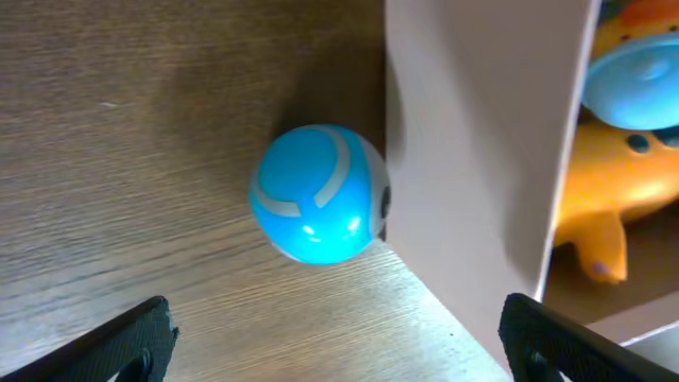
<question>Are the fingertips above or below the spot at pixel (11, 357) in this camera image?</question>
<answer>above</answer>
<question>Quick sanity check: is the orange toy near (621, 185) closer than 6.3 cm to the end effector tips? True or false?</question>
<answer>false</answer>
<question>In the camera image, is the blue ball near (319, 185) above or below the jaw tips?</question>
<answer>above</answer>
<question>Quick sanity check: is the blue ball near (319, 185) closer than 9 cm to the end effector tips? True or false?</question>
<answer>true</answer>
